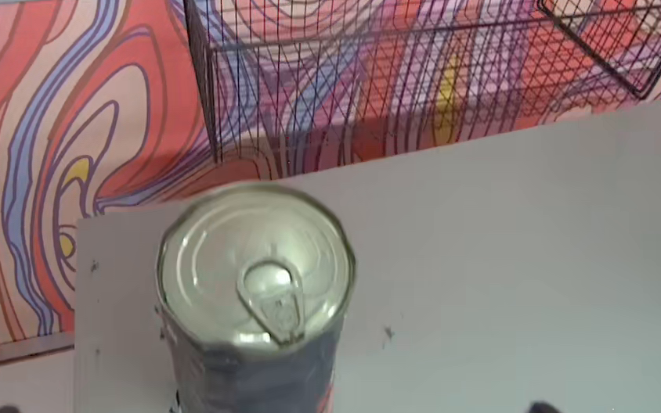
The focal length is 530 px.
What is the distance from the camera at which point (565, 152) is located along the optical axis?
42.5 centimetres

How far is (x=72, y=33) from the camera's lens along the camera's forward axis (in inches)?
17.58

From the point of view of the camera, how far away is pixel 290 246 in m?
0.198

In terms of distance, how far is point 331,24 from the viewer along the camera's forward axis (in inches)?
21.09

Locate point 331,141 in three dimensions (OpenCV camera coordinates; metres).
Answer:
(-0.002, -0.076, 0.639)

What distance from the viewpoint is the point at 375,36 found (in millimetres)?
562

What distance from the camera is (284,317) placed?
18.2 cm

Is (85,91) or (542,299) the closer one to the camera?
(542,299)

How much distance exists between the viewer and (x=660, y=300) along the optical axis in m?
0.341

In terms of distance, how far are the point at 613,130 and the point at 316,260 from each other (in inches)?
13.72

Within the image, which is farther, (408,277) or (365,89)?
(365,89)

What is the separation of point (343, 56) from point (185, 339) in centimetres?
43.8

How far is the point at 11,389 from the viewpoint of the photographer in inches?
24.32

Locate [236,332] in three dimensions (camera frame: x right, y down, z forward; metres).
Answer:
(-0.032, 0.038, 0.177)

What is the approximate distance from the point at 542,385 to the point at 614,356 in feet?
0.154

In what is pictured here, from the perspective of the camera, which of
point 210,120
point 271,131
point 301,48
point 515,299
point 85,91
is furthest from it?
point 271,131

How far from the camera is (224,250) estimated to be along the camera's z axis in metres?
0.194

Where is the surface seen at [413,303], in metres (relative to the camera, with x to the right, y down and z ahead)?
(0.046, 0.051, 0.322)

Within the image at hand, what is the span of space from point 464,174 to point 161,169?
34.2 centimetres

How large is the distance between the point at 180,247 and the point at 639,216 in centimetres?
32.5

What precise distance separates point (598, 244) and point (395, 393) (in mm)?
173

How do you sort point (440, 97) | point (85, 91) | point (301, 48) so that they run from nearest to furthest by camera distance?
1. point (85, 91)
2. point (301, 48)
3. point (440, 97)

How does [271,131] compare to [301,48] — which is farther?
[271,131]
